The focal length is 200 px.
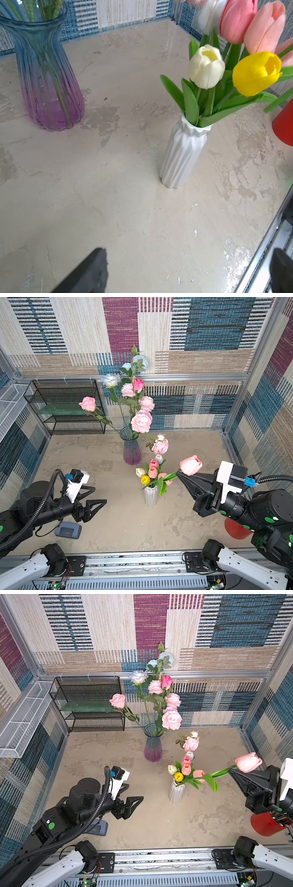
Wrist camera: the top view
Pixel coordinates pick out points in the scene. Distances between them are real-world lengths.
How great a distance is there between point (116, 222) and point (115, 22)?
0.650 meters

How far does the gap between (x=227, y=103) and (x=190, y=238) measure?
259mm

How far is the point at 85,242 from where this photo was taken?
37.0 centimetres

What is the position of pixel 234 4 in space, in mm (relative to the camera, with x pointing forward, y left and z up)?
(185, -86, 131)

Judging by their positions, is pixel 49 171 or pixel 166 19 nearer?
pixel 49 171

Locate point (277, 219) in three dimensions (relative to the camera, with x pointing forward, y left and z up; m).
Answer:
(0.411, -0.291, -0.155)

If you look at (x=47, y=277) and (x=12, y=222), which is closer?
(x=47, y=277)

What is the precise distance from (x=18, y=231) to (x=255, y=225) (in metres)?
0.427

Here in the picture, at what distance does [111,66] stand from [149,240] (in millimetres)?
461

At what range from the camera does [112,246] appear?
0.368 m

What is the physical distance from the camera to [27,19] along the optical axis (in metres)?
0.343

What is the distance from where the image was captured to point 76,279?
0.078 metres

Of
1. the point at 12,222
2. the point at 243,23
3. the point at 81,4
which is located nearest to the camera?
the point at 243,23

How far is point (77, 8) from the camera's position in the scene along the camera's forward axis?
65.0 cm

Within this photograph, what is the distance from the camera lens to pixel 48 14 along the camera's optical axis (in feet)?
1.080

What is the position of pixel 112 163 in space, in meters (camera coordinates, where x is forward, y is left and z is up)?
(0.455, 0.066, -0.032)

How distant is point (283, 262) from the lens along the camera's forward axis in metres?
0.075

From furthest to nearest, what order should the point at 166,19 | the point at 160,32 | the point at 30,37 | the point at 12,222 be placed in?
the point at 166,19 → the point at 160,32 → the point at 12,222 → the point at 30,37

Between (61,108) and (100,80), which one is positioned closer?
(61,108)

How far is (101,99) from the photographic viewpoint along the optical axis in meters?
0.550

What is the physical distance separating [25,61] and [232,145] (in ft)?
1.485

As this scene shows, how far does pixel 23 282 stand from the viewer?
0.339 metres

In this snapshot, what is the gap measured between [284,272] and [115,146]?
0.424 meters
